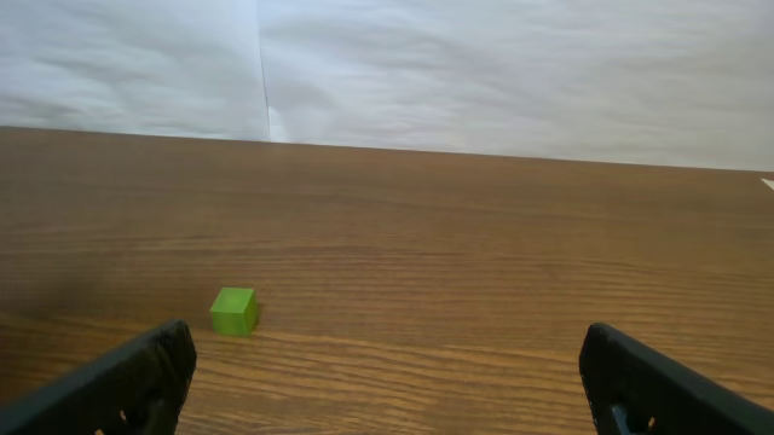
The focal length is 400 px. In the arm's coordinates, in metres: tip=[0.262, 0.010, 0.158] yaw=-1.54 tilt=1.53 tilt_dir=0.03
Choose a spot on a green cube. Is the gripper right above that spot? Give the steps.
Green cube: pixel (235, 311)
Spot straight below the gripper: below the picture
Error right in the picture ~ -0.112 m
Error up in the picture ~ 0.153 m
Picture right, in the arm's axes = (cos(yaw), sin(yaw)) = (cos(-1.54), sin(-1.54)) = (0.031, -1.000)
Picture up, in the arm's axes = (-sin(yaw), cos(yaw)) = (1.000, 0.031)
Move = error right * picture right + error up * picture up = -0.112 * (0.031, -1.000) + 0.153 * (1.000, 0.031) = (0.150, 0.117) m
Goal = tip + move = (0.262, 0.010) + (0.150, 0.117) = (0.412, 0.127) m
Distance to move = sqrt(0.150**2 + 0.117**2) = 0.190 m
Lined up (within 0.02 m)? 0.190 >= 0.02, so no
